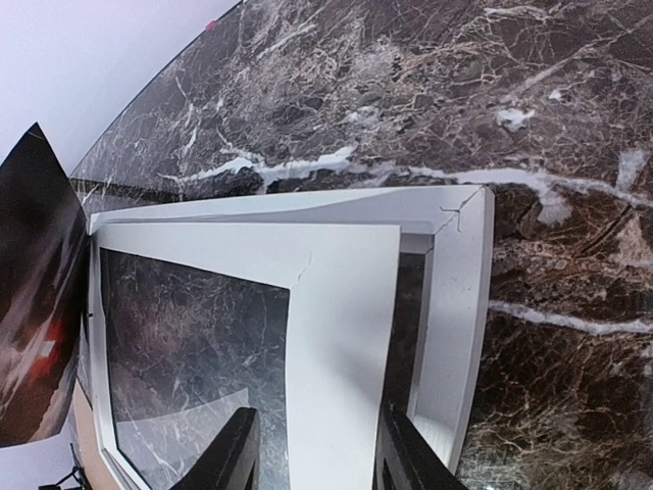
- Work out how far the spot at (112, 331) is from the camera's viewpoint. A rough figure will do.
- 34 cm
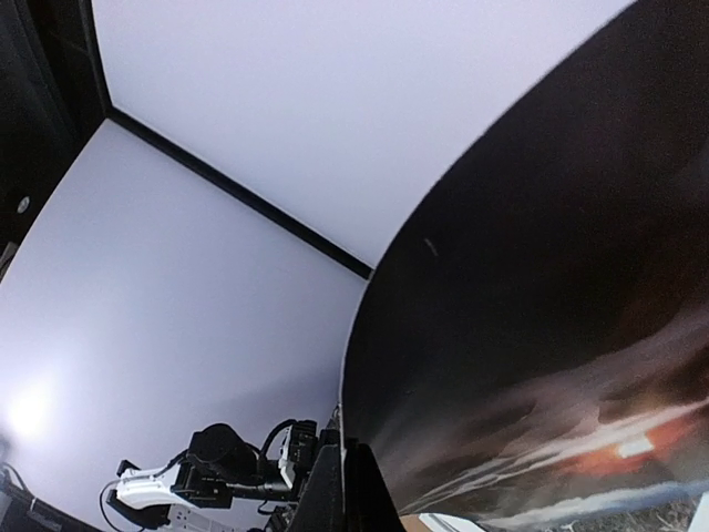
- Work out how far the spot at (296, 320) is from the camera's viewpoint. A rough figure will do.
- 100 cm
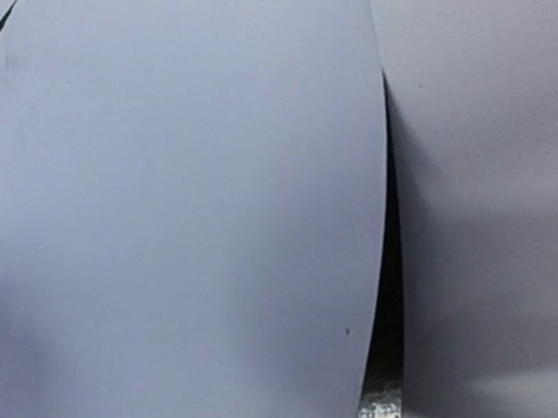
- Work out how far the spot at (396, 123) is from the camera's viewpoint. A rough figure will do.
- 10 cm
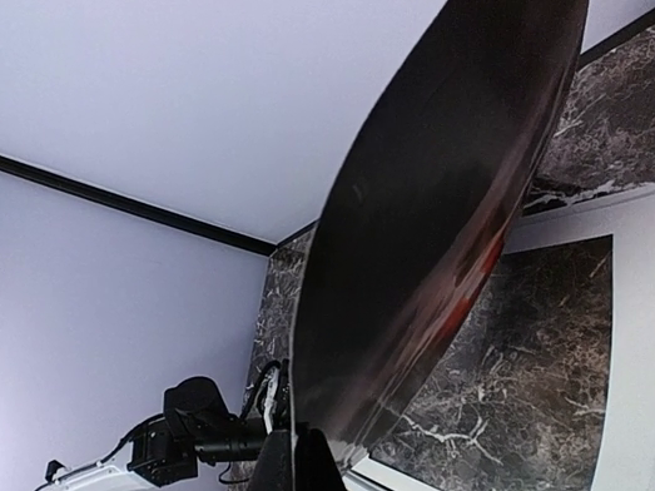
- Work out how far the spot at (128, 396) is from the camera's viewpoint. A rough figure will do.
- 89 cm
